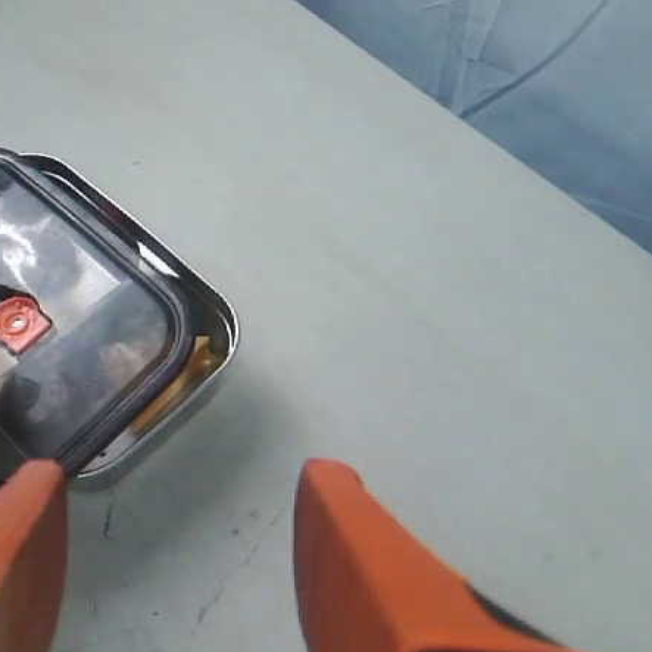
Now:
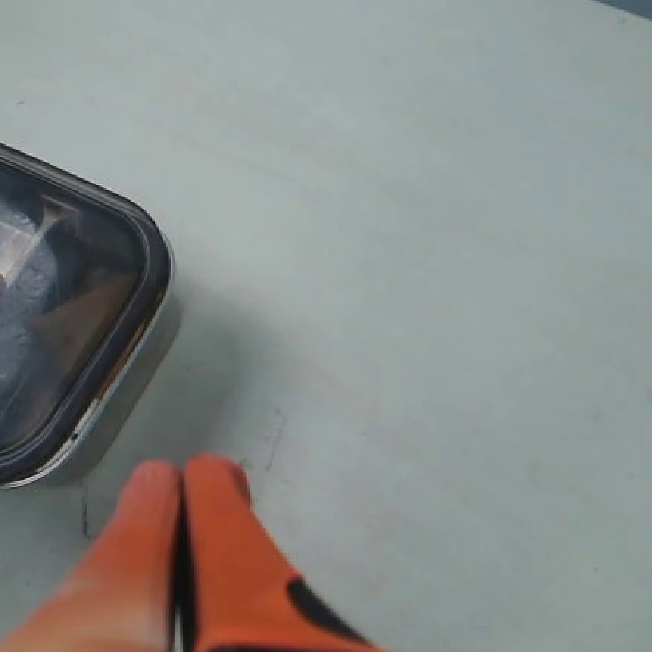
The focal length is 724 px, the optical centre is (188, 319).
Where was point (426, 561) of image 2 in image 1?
hidden
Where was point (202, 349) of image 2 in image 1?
[235, 411]
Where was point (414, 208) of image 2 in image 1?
[435, 350]
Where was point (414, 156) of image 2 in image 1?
[445, 309]
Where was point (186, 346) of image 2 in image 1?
[222, 405]
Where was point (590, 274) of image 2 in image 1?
[563, 445]
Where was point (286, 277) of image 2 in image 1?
[319, 373]
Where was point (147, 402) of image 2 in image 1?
[179, 441]
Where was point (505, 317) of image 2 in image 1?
[488, 459]
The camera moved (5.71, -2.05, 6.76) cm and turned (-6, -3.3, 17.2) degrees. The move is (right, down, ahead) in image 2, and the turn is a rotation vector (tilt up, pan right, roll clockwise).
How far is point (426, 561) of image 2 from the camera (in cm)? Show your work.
Match in image 1: hidden, so can't triangulate
Depth ≈ 32.6 cm
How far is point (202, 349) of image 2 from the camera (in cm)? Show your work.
Match in image 1: (235, 411)
Lens distortion: small
Without the rotation = (235, 411) rotated by (6, 3.3, -17.2) degrees = (290, 312)
Disparity in x = 290 - 202 = 88 px
Pixels from centre = 290 - 188 = 102 px
Depth = (focal length × move right - pixels from centre × move ahead) / disparity = (724 × 5.71 - 102 × 6.76) / 88 = (4134.04 - 689.52) / 88 = 3444.52 / 88 = 39.1 cm
